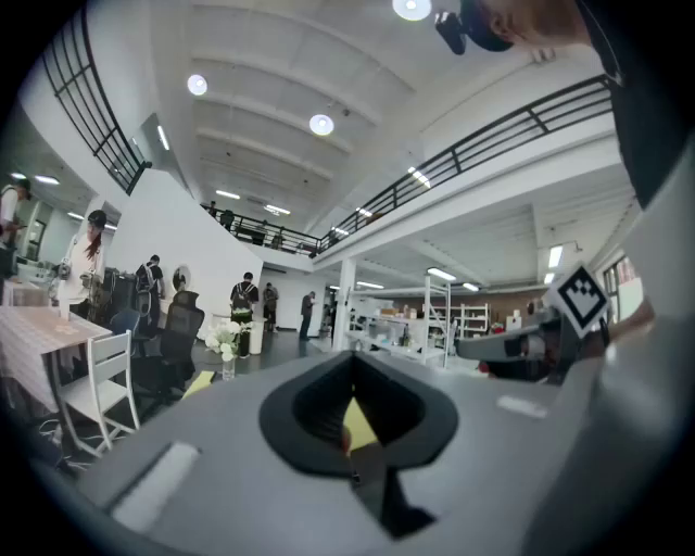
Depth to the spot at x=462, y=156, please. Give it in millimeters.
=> Its depth is about 1865mm.
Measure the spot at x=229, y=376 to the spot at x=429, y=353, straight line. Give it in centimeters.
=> It comes to 206.8cm.
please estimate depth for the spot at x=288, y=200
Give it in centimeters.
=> The spot at x=288, y=200 sits about 738.8cm away.
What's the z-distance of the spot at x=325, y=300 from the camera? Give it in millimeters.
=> It's about 6620mm away.
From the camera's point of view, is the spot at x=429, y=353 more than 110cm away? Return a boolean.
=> True
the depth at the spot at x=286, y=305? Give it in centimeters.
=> The spot at x=286, y=305 sits about 591.2cm away.
